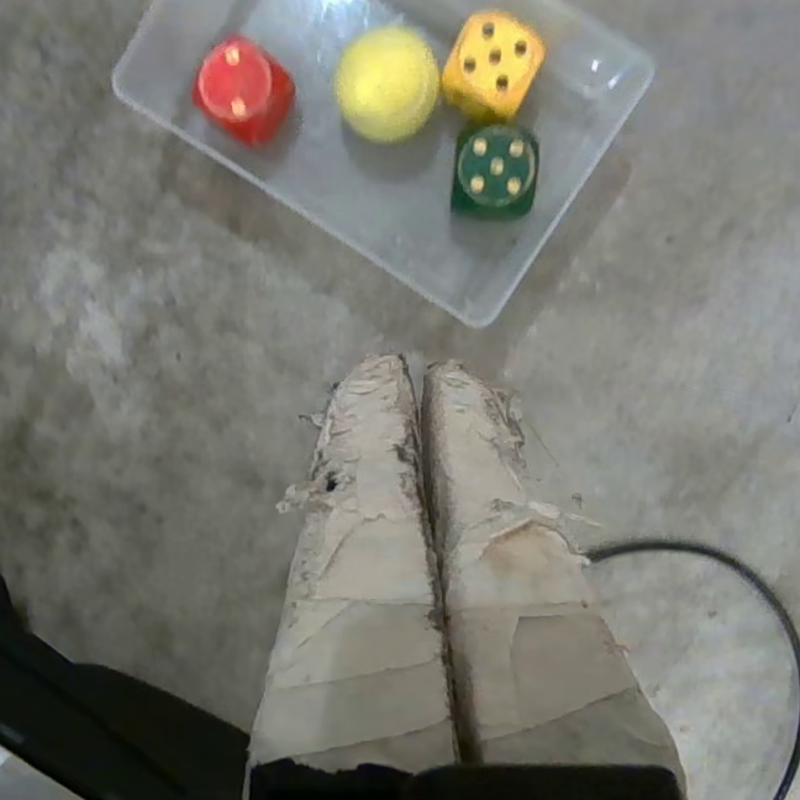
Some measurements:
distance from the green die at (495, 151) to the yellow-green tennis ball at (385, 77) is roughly 0.079m
